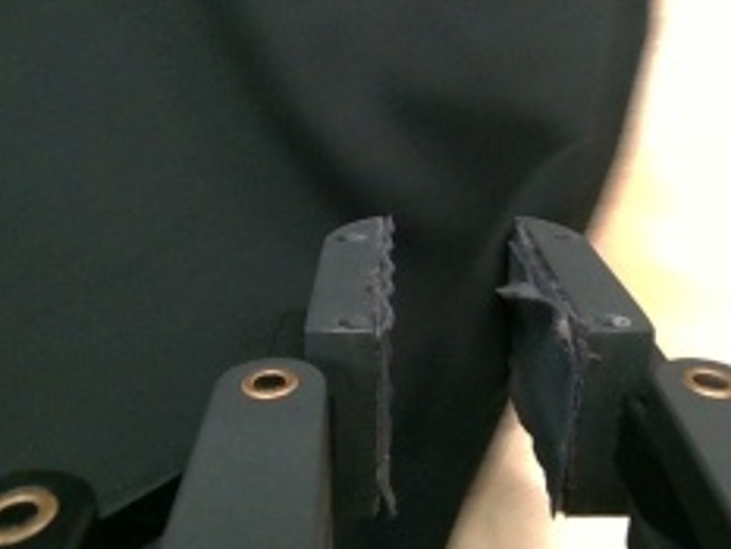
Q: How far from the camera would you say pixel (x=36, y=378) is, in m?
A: 0.157
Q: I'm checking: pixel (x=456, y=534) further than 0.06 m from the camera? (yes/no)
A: yes
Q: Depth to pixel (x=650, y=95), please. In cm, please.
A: 17.2
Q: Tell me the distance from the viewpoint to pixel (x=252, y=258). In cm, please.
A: 16.7
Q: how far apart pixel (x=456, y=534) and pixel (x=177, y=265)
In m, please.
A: 0.093
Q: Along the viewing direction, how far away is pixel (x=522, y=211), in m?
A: 0.149
